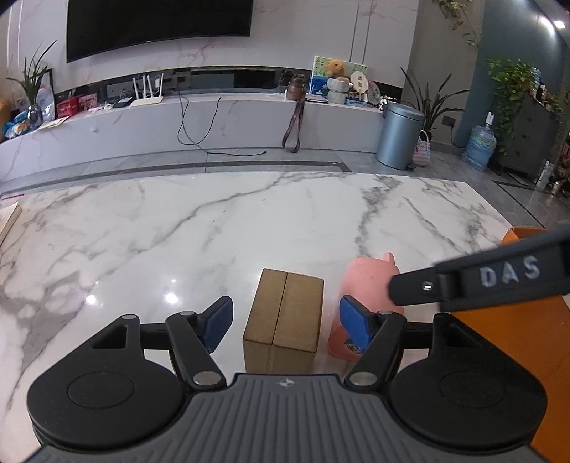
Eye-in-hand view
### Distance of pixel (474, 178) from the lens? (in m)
about 1.801 m

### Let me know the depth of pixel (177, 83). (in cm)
about 140.1 cm

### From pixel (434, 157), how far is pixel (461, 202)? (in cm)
about 189.5 cm

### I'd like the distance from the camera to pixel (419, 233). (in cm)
about 34.3 cm

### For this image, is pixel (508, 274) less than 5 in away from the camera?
yes

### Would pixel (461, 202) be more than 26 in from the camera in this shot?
no

